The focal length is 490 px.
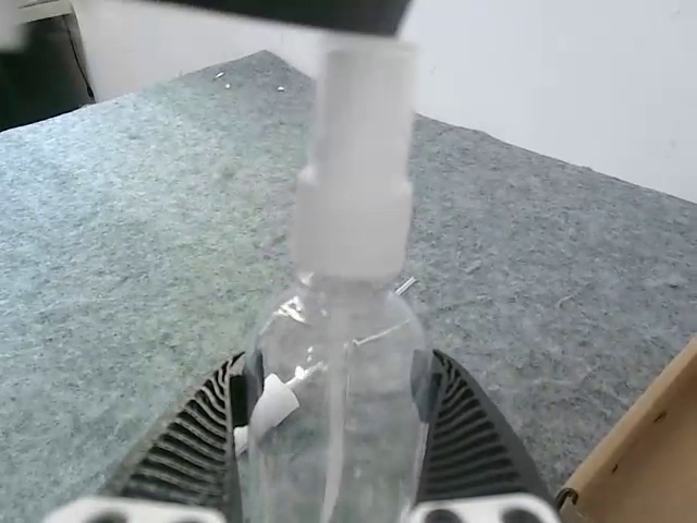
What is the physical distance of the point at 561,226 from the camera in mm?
435

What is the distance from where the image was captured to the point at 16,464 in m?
0.264

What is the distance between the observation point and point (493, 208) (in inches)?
17.64

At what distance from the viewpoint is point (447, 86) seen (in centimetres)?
59.0

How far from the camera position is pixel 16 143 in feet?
1.748

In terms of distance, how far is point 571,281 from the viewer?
1.263 ft

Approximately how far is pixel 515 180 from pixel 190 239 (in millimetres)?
310

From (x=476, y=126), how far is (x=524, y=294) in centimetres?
28.5

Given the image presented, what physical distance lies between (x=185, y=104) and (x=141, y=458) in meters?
0.565

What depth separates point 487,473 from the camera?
85 millimetres

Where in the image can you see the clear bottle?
(337,366)

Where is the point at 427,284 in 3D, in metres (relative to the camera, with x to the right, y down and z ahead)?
(0.053, 0.017, 0.376)

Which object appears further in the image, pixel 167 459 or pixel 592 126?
pixel 592 126

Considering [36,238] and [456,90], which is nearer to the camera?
[36,238]

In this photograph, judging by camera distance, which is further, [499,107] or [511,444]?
[499,107]

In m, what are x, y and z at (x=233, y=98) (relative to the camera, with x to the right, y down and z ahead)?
(-0.149, -0.196, 0.590)

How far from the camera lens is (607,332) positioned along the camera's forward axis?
0.348 metres

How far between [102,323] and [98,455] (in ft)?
0.334
